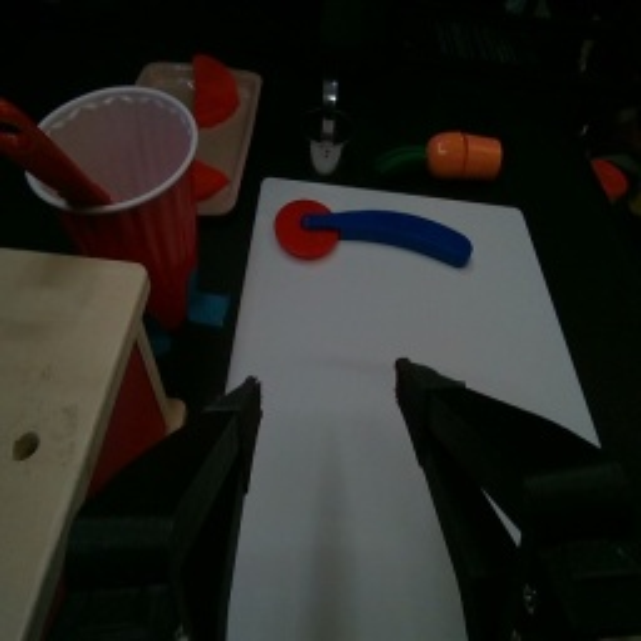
Q: I need the depth offset of the black desk at (x=564, y=279) relative to the spot at pixel (x=316, y=469), please. (in cm)
A: 9.6 cm
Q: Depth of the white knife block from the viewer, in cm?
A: I can't see the white knife block here.
Q: Is a long blue stick visible? Return a boolean.
A: true
Q: Give the pixel coordinates of a red disc.
A: (x=309, y=229)
Q: The spot at pixel (x=16, y=321) is how far from the camera, in cm?
A: 16.7 cm
Q: Locate the small stubby bright-orange carrot and estimate the distance from the camera (cm).
A: (x=461, y=153), 37.9 cm
